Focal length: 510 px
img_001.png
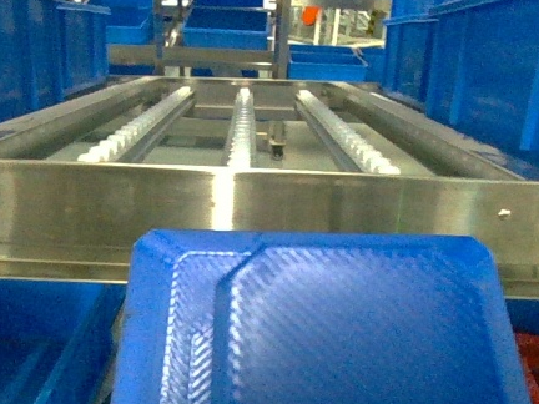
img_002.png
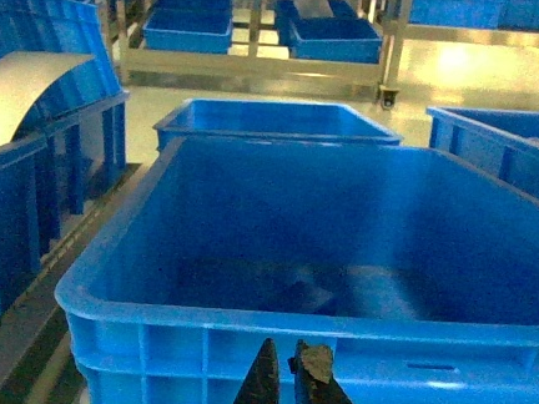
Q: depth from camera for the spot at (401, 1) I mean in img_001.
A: 111.0 centimetres.
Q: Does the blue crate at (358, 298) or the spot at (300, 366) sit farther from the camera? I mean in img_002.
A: The blue crate at (358, 298).
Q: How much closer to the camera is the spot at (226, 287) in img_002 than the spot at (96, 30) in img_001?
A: 53.6 centimetres.
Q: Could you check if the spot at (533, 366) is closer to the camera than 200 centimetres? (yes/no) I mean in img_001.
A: Yes.
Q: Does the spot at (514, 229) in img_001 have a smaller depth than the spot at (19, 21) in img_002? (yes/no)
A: Yes.
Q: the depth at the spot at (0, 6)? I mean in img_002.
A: 58.9 centimetres.
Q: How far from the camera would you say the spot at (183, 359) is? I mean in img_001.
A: 6.4 centimetres.
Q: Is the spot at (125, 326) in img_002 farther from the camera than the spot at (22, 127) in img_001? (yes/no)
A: No.
